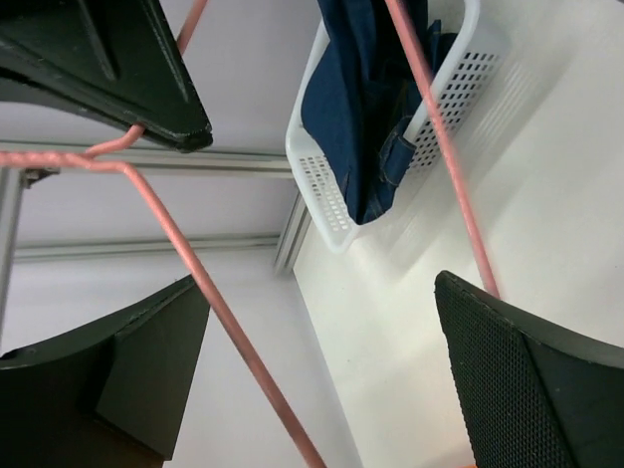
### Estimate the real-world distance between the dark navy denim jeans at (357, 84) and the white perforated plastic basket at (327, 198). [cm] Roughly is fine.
22 centimetres

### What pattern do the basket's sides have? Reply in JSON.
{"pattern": "small holes"}

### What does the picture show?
A gripper with black fingers and a pink cord is over a white surface, near a white basket holding dark blue fabric.

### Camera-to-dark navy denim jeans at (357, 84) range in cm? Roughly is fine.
41 centimetres

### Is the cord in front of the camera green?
No, it's pink.

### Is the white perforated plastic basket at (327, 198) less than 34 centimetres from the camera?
no

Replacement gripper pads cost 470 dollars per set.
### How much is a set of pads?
470 dollars

